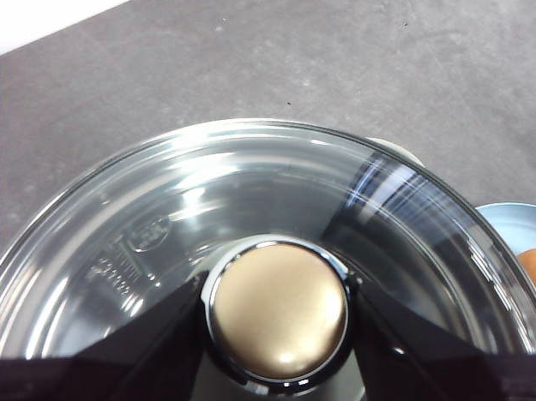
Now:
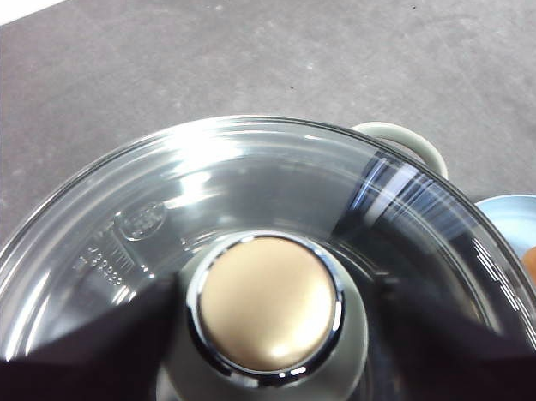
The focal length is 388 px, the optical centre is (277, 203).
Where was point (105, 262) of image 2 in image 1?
[113, 272]
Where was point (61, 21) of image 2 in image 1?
[69, 44]
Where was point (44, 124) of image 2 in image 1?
[54, 143]
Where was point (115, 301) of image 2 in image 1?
[124, 307]
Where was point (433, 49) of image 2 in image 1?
[424, 64]
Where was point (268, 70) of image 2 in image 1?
[267, 87]
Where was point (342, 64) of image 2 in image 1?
[337, 80]
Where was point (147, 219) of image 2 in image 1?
[153, 232]
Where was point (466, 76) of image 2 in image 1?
[457, 89]
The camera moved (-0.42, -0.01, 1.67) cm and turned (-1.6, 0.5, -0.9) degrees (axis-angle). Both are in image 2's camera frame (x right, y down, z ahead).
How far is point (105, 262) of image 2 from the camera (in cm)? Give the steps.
In image 1: (113, 272)
Lens distortion: small
Without the rotation = (113, 272) rotated by (1.6, -0.5, 0.9) degrees = (109, 259)
Parallax in x = 109 - 105 = 4 px, too small to triangulate
Depth ≈ 20.1 cm
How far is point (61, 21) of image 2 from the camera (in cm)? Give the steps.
In image 1: (69, 44)
Lens distortion: small
Without the rotation = (69, 44) rotated by (1.6, -0.5, 0.9) degrees = (65, 27)
Parallax in y = 27 - 21 = 6 px, too small to triangulate
Depth ≈ 46.5 cm
